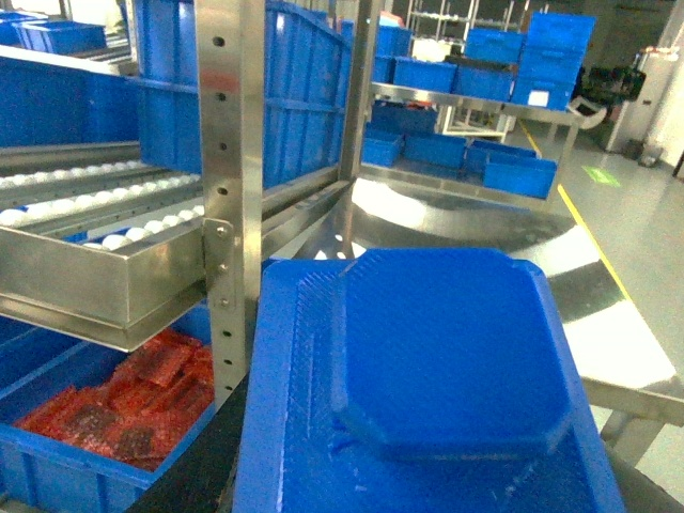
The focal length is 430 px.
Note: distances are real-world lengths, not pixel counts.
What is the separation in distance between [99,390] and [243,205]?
0.627 metres

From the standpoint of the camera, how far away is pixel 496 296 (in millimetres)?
66

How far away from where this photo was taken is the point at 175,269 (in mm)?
464

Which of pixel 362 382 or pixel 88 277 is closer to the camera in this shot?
pixel 362 382

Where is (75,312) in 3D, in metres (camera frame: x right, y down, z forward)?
(-0.266, 0.045, 0.415)

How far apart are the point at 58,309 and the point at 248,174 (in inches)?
9.09

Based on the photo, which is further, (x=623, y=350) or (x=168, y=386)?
(x=168, y=386)

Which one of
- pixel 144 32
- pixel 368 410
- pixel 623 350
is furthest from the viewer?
pixel 144 32

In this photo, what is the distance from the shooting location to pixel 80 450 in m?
0.644

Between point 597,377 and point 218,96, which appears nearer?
point 218,96

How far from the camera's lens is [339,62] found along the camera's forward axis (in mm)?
1036

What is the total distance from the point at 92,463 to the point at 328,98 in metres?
0.864

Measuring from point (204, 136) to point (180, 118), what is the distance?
472 mm

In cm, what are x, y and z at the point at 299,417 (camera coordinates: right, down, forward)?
(-0.8, 2.3, 6.7)

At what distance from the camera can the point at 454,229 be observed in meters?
0.914

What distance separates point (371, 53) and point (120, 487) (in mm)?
968

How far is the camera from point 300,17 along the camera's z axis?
77.2 centimetres

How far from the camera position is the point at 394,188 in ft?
3.594

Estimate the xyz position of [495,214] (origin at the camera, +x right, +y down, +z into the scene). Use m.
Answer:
(0.340, -0.123, 1.021)

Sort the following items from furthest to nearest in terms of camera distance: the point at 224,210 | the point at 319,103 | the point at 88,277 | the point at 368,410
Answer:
the point at 319,103 > the point at 224,210 > the point at 88,277 > the point at 368,410

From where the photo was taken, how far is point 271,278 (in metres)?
0.076

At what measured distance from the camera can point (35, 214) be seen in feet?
1.815

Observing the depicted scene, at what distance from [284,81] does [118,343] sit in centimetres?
57.1
